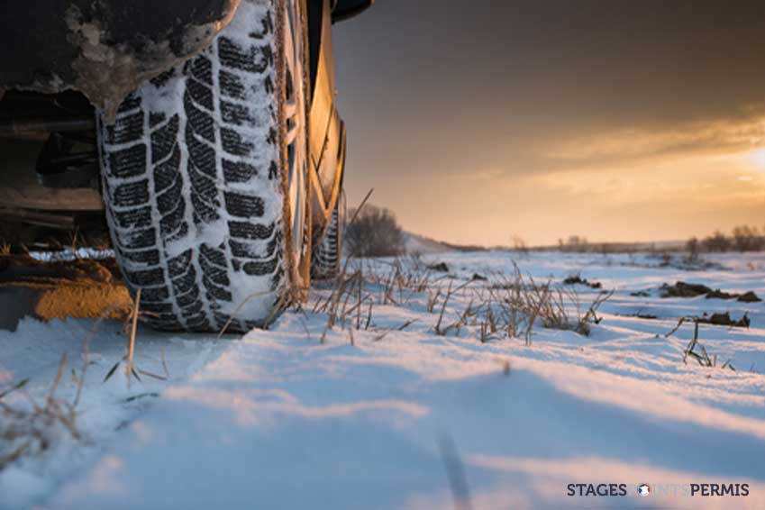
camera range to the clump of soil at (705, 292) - 2.447 m
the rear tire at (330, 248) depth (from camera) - 2.498 m
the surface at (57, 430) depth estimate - 0.712 m
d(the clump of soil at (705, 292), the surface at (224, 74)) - 2.372 m
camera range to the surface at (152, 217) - 1.036 m
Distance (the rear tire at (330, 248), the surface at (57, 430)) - 1.817 m
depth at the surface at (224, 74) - 1.010 m
